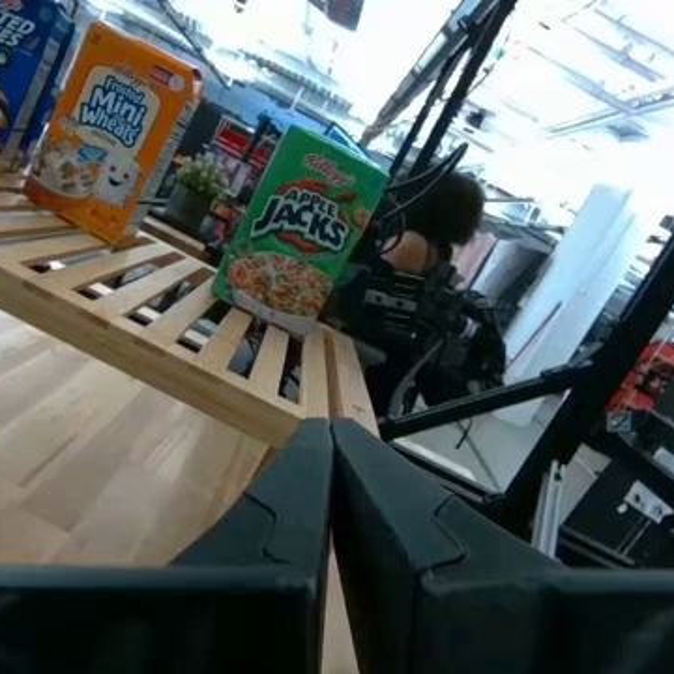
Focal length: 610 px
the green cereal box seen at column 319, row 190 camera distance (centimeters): 39
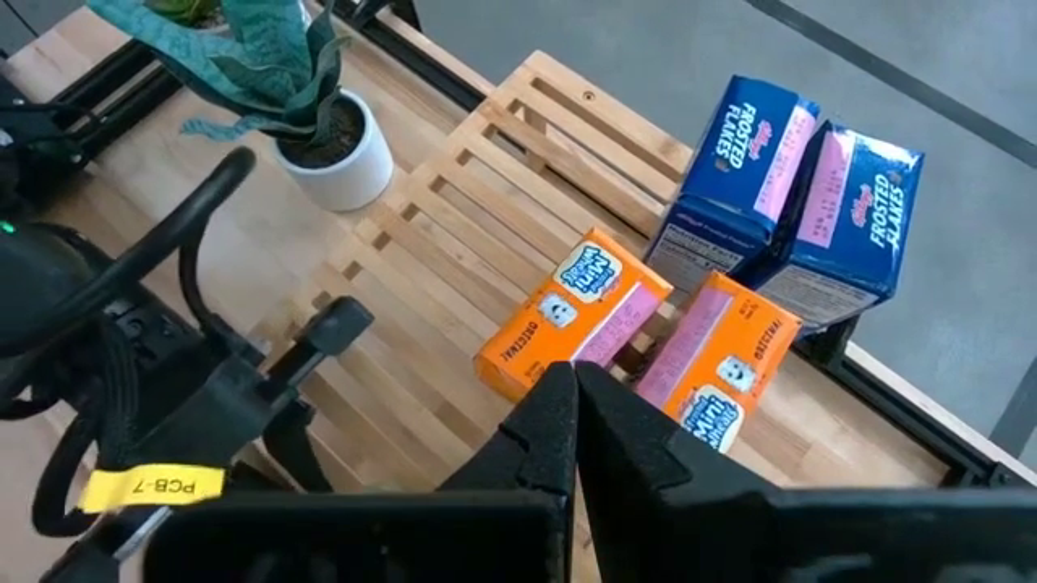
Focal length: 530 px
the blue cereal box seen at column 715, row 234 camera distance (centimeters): 22
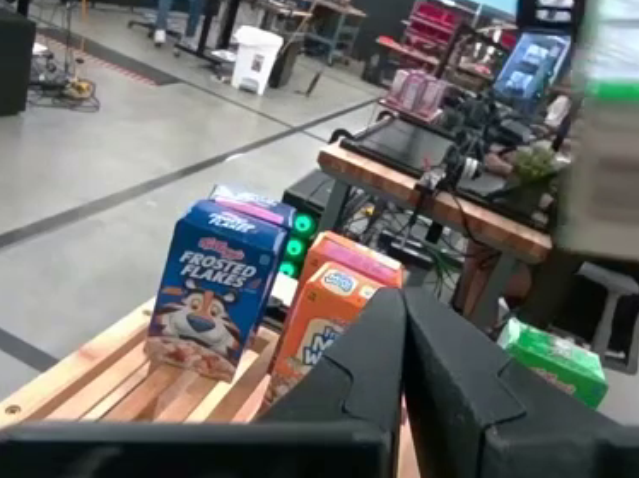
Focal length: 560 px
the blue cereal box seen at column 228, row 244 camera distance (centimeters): 39
